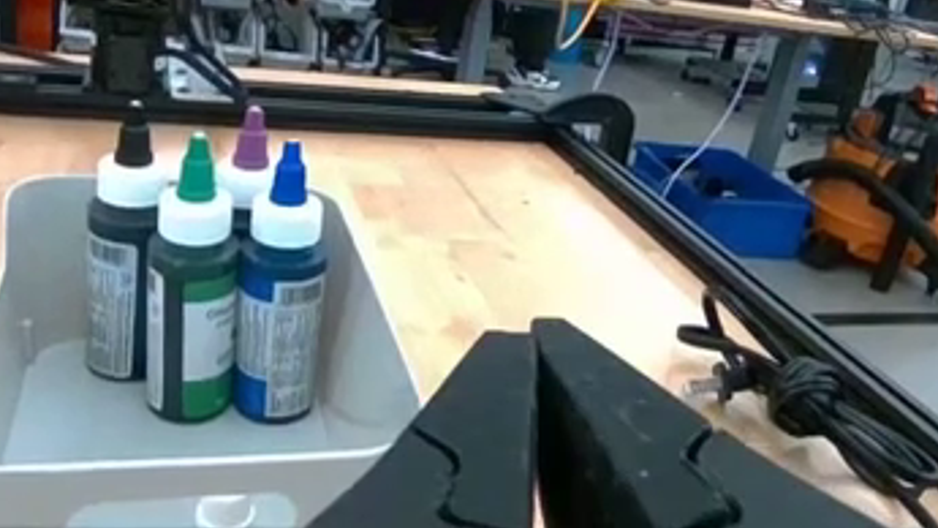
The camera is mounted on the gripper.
Input: If the arm reached for the image centre instead of the small bottle at (286,251), which way would it be off from the small bottle at (286,251), right or left?
Output: right
Input: Which direction, right or left, would a camera pan that heads toward the small bottle at (286,251)?
Output: left
Input: Assuming grippers parked at each side edge of the image and the closer one picks things up, will the right gripper pick up the tray at (39,469)?
Output: no
